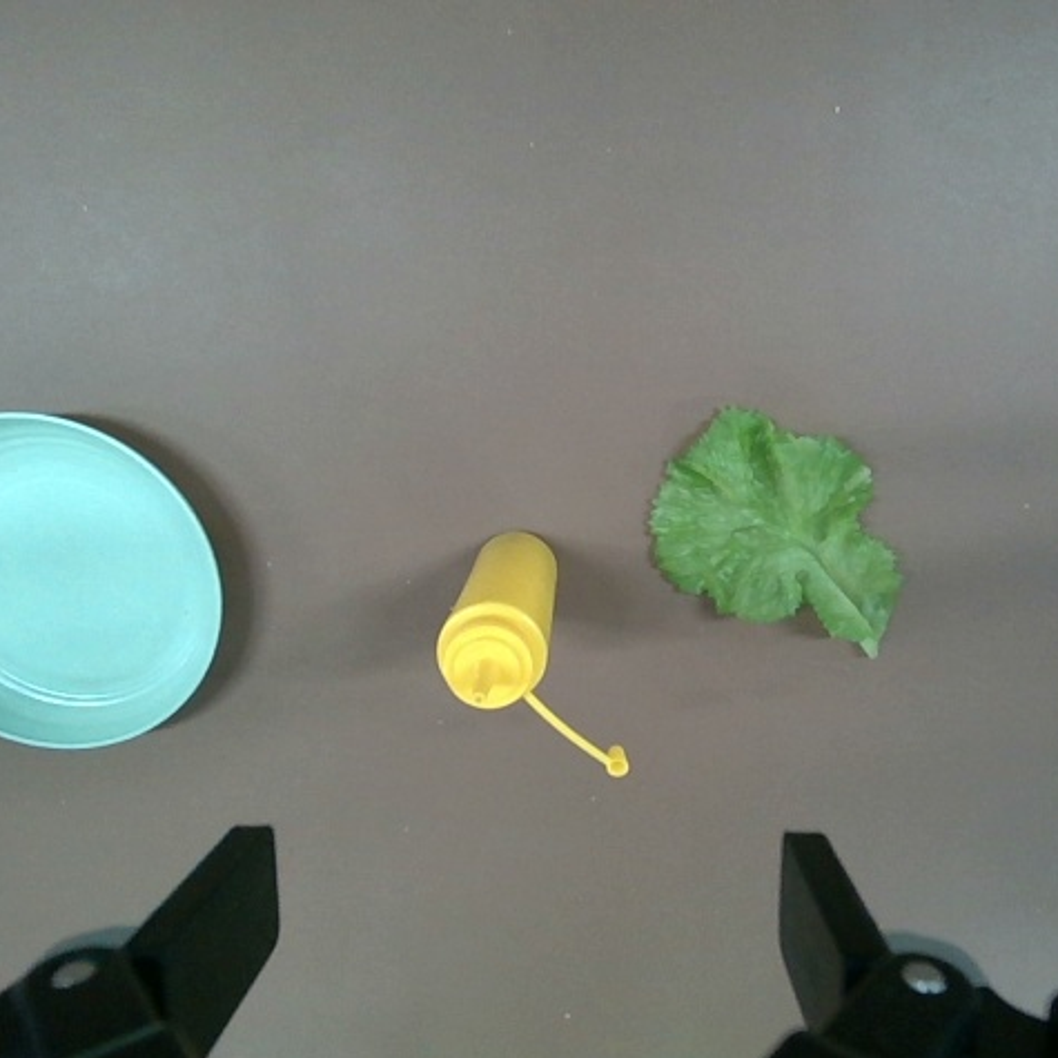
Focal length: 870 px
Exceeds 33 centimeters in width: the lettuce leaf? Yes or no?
No
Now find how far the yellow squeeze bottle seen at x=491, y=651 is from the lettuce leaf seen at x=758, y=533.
19.9 centimeters
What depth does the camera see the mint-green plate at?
49.7 centimeters
